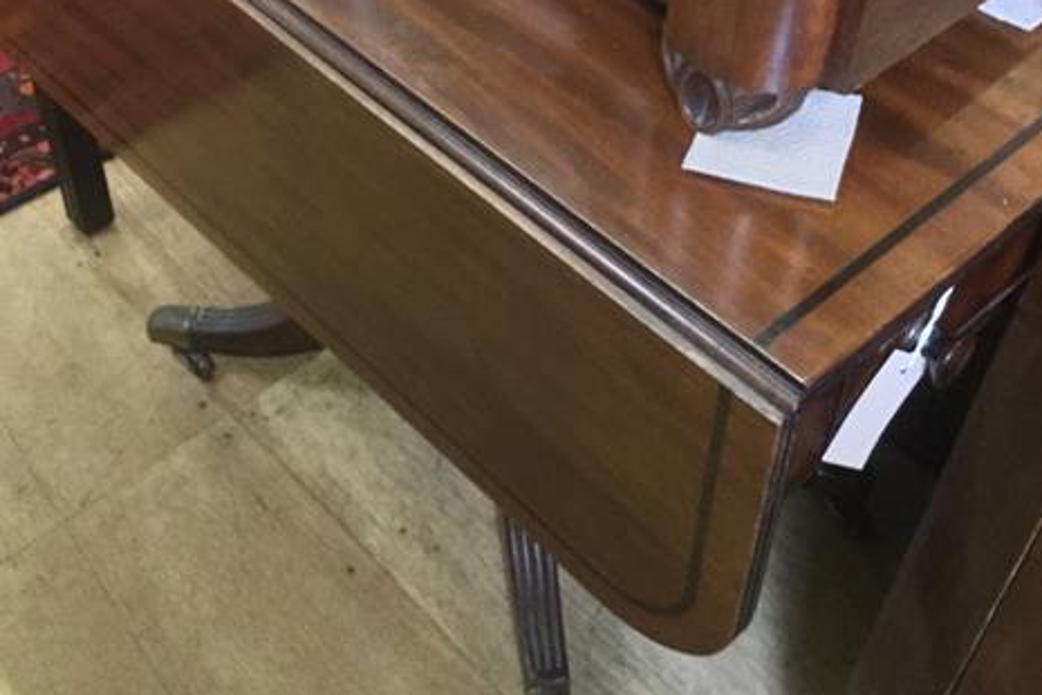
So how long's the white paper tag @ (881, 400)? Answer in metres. 0.12 metres
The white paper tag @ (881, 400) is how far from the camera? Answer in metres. 1.31 metres
